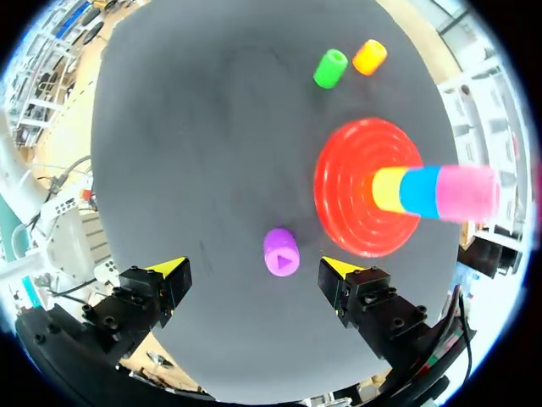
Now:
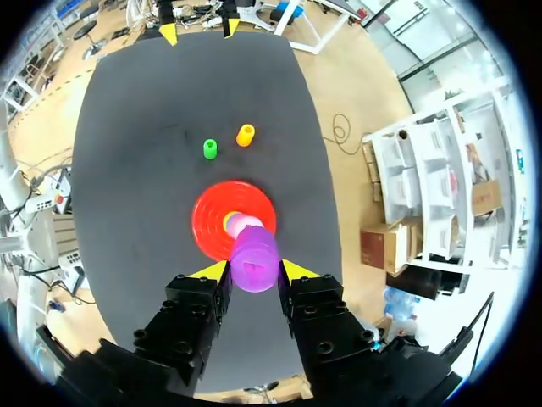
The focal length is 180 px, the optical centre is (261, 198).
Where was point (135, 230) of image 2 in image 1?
[201, 223]
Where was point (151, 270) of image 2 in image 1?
[236, 285]
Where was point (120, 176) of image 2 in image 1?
[164, 137]
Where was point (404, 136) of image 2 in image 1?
[466, 92]
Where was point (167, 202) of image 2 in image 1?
[262, 164]
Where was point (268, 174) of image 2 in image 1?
[403, 115]
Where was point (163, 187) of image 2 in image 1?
[250, 139]
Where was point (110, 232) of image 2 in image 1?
[157, 232]
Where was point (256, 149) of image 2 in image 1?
[381, 80]
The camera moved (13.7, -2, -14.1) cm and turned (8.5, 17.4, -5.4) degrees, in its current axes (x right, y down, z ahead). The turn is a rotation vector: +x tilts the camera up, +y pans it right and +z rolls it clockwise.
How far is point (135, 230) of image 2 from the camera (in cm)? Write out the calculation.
In image 1: (201, 223)
Lens distortion: too large to triangulate
Depth by eye ≈ 31.4 cm
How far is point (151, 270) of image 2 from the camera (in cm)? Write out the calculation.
In image 1: (236, 285)
Lens distortion: too large to triangulate
Depth by eye ≈ 31.7 cm
